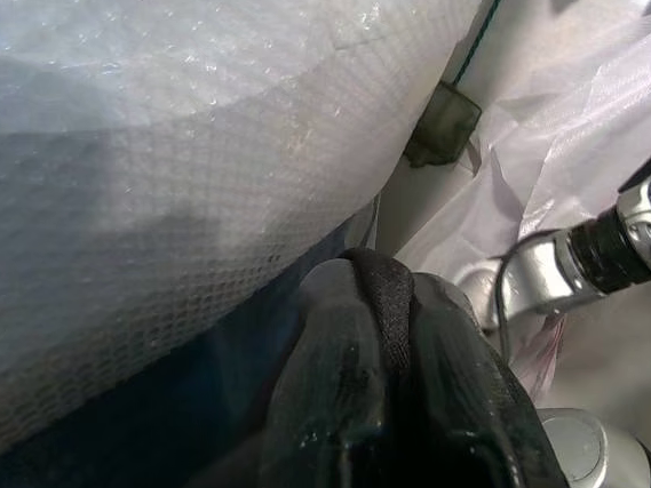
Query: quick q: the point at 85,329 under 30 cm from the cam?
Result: Yes
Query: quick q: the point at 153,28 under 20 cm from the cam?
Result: Yes
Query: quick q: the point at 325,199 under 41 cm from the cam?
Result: Yes
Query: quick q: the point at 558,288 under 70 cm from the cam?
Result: Yes
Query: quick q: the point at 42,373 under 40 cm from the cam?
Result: Yes
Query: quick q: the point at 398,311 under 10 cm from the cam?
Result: Yes
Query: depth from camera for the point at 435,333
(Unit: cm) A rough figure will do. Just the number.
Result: 7
